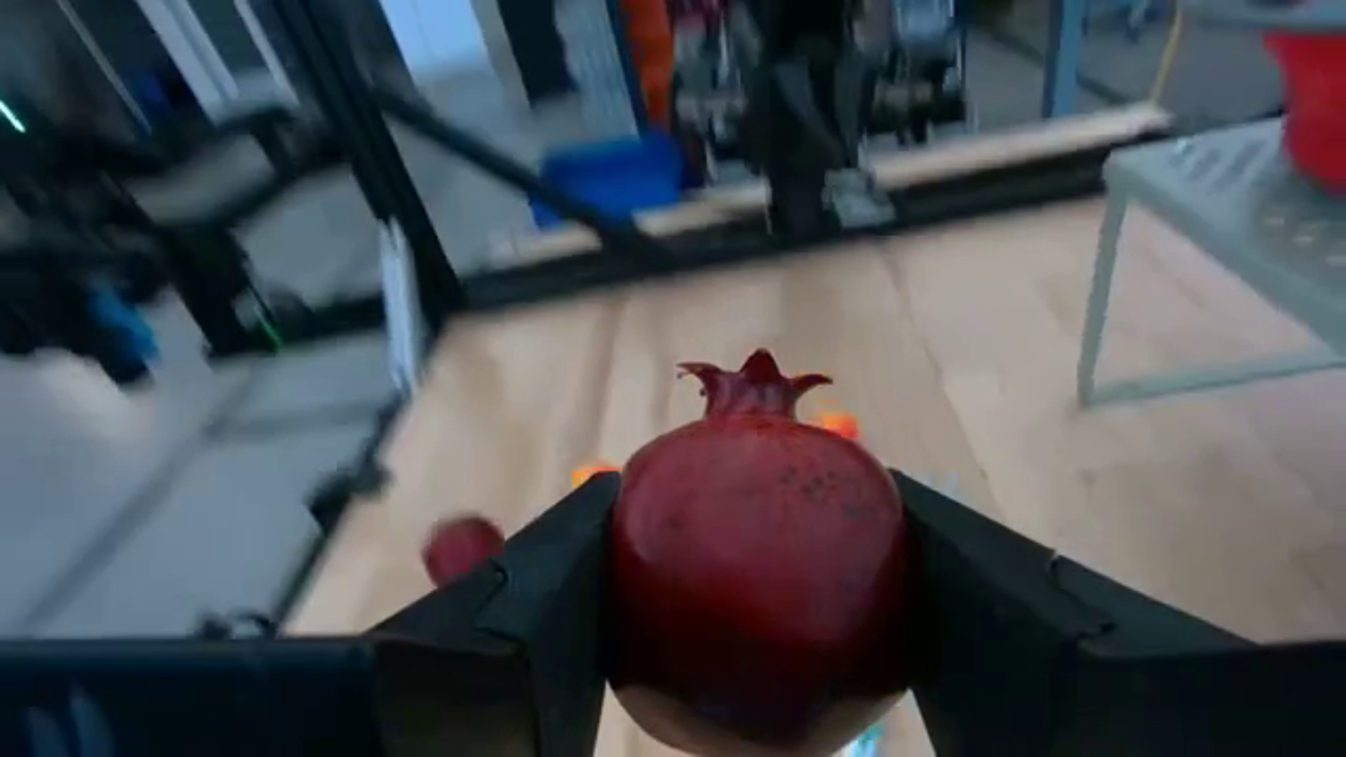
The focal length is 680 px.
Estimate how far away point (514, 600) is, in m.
0.064
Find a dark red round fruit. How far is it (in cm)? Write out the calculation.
Location: (465, 539)
Endpoints: (425, 563), (492, 525)
Span in pixels = sqrt((492 - 425)**2 + (563 - 525)**2) = 77 px
Actual span ~ 4.2 cm
Depth = focal length * actual span / span in pixels = 680 * 4.2 / 77 = 37.1 cm
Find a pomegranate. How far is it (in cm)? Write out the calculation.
Location: (760, 516)
Endpoints: (613, 553), (907, 553)
Span in pixels = 907 - 613 = 294 px
Actual span ~ 3.7 cm
Depth = focal length * actual span / span in pixels = 680 * 3.7 / 294 = 8.6 cm
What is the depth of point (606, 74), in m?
2.601
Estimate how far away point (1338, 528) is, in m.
0.313
